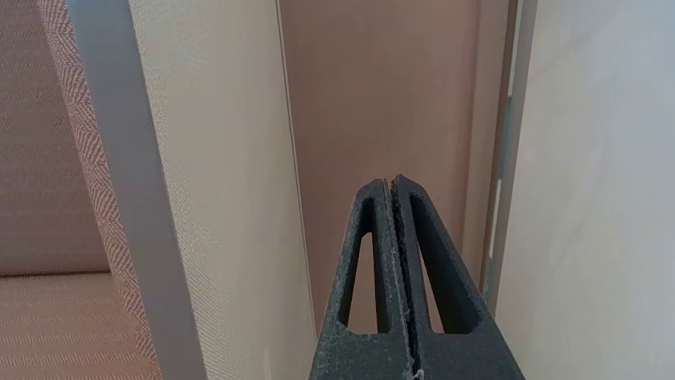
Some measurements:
Operator: From the camera's point of view, which is nearer: the surface at (573, 370) or the surface at (384, 37)?
Robot: surface at (384, 37)
Operator: What's the range from the camera to the surface at (609, 87) (cm)?
Robot: 56.0
Operator: is the surface at (316, 238) nearer to camera compared to the surface at (81, 359)
Robot: Nope.
Operator: Out of the surface at (531, 351) and the surface at (389, 17), which is closer in?
Robot: surface at (389, 17)
